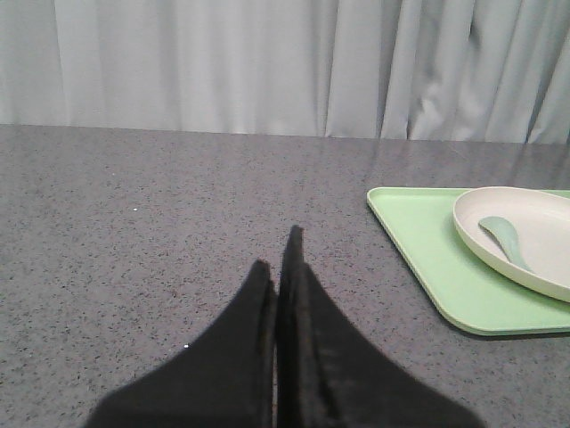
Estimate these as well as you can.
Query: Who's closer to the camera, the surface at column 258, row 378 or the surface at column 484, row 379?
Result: surface at column 258, row 378
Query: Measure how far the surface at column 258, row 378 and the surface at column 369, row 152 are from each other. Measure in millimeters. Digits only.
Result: 717
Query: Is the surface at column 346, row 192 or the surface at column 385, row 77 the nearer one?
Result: surface at column 346, row 192
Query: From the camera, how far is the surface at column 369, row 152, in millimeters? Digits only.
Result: 762
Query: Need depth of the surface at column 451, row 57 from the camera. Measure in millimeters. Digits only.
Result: 789
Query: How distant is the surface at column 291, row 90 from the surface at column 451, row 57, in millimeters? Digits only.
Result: 294
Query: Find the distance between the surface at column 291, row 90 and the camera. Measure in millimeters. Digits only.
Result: 777
